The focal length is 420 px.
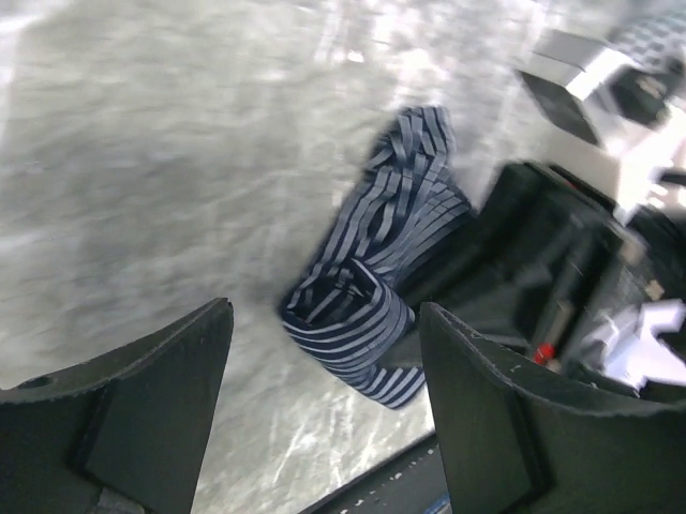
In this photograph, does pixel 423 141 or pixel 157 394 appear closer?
pixel 157 394

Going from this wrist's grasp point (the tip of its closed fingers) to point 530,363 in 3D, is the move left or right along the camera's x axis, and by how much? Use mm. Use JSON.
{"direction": "right", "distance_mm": 47}

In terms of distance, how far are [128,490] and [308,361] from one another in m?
0.149

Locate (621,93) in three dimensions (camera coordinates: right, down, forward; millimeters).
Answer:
(110, -65, 163)

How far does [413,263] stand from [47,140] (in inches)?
6.78

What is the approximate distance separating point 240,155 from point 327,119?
1.92 inches

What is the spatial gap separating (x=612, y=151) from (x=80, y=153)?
0.688ft

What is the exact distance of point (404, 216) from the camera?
21.9cm

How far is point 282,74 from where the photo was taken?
17.9 cm

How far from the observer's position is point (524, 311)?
21.2 centimetres

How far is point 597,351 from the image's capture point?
0.548 m

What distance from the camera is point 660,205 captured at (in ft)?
0.734

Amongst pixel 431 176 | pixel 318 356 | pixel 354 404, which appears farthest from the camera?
pixel 354 404

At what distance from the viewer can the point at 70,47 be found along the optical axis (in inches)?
5.13

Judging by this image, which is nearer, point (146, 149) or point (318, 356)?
point (146, 149)

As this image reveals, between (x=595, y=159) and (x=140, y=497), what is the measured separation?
211 mm

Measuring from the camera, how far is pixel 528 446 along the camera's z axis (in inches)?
2.48

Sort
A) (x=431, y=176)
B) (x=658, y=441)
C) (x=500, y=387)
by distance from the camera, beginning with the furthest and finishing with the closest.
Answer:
1. (x=431, y=176)
2. (x=500, y=387)
3. (x=658, y=441)

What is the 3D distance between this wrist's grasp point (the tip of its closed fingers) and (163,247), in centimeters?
6.9

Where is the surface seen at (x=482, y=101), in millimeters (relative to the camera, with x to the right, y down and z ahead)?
(93, -105, 276)

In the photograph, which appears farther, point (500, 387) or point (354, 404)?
point (354, 404)

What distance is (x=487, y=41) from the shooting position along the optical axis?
0.265 meters

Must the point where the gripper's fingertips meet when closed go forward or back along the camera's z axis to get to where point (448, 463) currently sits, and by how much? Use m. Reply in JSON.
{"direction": "back", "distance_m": 0.039}

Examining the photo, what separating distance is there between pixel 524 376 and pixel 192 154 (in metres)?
0.139

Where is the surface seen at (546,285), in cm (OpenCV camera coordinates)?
(9.7, 1.2, 19.7)

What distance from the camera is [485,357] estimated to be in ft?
0.306

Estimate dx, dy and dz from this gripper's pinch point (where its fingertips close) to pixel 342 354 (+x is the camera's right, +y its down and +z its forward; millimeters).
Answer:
(6, 28, 53)
